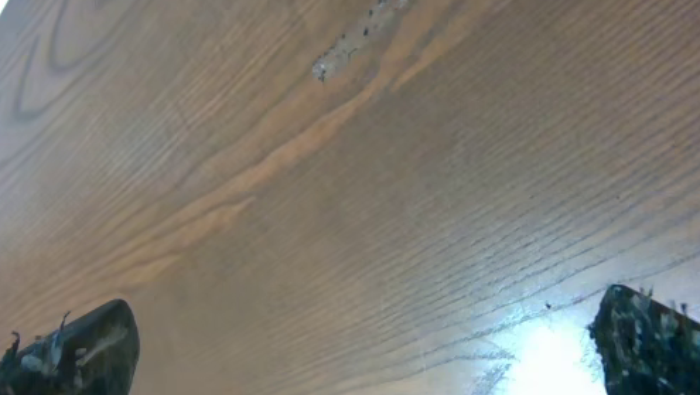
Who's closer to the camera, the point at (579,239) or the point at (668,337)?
point at (668,337)
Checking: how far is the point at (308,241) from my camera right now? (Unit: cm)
34.3
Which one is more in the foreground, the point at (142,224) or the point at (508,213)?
point at (508,213)
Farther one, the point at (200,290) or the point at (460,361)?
point at (200,290)
